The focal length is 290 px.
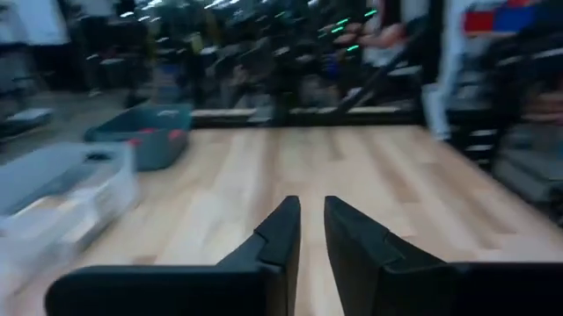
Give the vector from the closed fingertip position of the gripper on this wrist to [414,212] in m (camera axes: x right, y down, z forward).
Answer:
(0.146, 0.044, 0.230)

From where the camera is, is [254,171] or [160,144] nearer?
[254,171]

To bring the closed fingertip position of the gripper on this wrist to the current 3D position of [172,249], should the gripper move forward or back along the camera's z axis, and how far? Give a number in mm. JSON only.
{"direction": "forward", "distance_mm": 192}

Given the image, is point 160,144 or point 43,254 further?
point 160,144

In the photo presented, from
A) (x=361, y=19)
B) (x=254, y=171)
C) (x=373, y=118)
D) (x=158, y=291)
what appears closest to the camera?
(x=158, y=291)

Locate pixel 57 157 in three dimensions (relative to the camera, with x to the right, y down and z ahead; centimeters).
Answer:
(-36.5, -0.5, 45.4)

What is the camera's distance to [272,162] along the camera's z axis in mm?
463

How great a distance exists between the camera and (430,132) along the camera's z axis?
540 millimetres

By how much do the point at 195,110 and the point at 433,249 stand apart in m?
0.59

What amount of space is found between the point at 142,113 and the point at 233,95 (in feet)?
0.73

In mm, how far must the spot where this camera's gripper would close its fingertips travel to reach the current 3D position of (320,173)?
323

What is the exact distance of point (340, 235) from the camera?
8.3cm

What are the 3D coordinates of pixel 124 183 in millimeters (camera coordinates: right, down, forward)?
(-241, 34, 428)

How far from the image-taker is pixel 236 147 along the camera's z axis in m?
0.52

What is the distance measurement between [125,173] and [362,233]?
44.7 centimetres

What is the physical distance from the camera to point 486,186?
1.248 ft

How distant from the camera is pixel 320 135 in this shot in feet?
1.80

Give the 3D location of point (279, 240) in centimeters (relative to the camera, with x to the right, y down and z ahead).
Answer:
(-0.1, 2.0, 7.0)

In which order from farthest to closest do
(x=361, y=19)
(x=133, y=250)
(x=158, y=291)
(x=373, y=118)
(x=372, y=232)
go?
(x=361, y=19) > (x=373, y=118) > (x=133, y=250) > (x=372, y=232) > (x=158, y=291)

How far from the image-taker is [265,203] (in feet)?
1.22

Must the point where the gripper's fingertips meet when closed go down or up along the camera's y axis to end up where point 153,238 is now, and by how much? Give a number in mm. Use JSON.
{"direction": "down", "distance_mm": 69}

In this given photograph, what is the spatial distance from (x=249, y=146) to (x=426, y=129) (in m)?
0.34

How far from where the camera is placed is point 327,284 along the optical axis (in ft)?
0.85

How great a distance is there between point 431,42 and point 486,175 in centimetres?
38.9

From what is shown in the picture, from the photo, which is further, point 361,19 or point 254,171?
point 361,19

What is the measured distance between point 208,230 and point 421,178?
298 millimetres

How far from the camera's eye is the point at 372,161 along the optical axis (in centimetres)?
45.4
